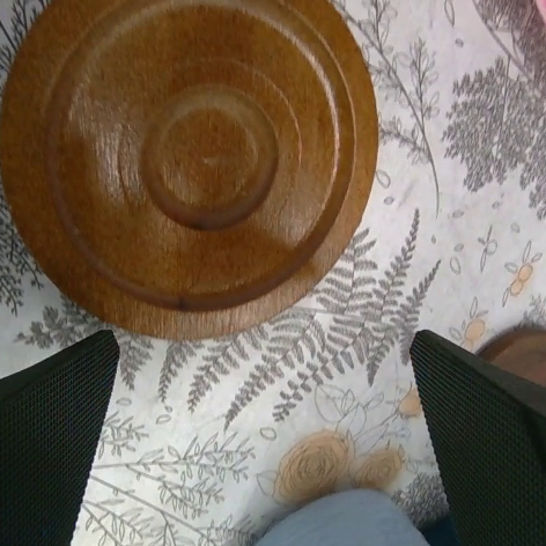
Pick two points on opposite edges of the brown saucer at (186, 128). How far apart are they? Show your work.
Physical span ≈ 10.7 cm
Opposite edges: (1, 164), (374, 164)
Span in the image = 374 − 1 = 373 px
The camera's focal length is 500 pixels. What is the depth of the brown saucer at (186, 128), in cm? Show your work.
Depth = focal length × physical span ÷ span in the image = 500 × 10.7 ÷ 373 = 14.3 cm
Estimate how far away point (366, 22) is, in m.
0.155
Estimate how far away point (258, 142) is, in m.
0.147
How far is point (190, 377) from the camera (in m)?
0.174
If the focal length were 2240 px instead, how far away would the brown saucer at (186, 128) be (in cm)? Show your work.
Depth = focal length × physical span ÷ span in the image = 2240 × 10.7 ÷ 373 = 64.3 cm
